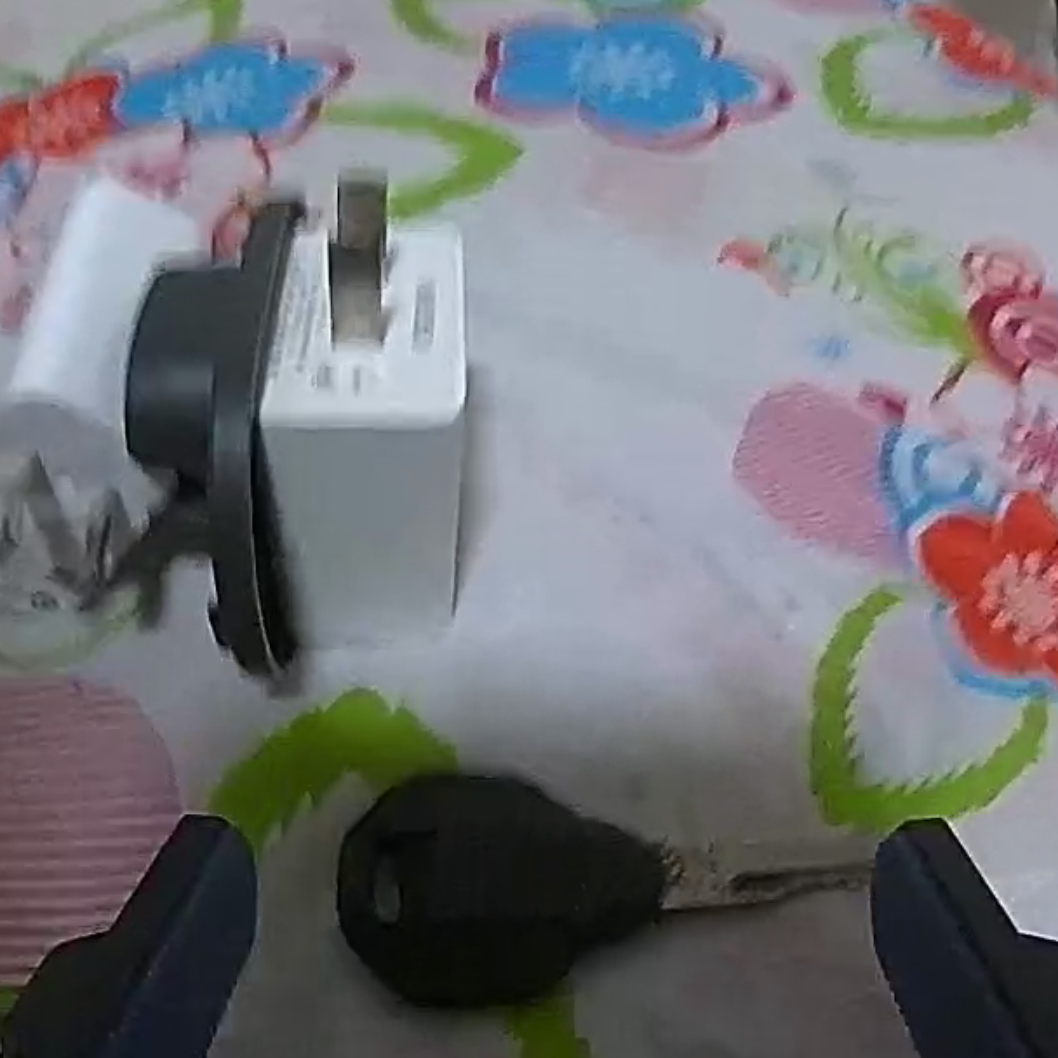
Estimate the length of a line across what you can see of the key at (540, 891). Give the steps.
Physical size ≈ 5.7 cm
Edge pixels: (338, 891), (806, 891)
Size in pixels = 806 - 338 = 468 px
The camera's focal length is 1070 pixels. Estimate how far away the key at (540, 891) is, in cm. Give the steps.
Distance from the camera = focal length · physical size / size in pixels = 1070 · 5.7 / 468 = 13.0 cm
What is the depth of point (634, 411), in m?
0.180
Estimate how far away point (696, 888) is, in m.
0.128
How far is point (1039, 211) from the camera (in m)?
0.220
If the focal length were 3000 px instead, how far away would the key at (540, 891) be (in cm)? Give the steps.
Distance from the camera = focal length · physical size / size in pixels = 3000 · 5.7 / 468 = 36.5 cm
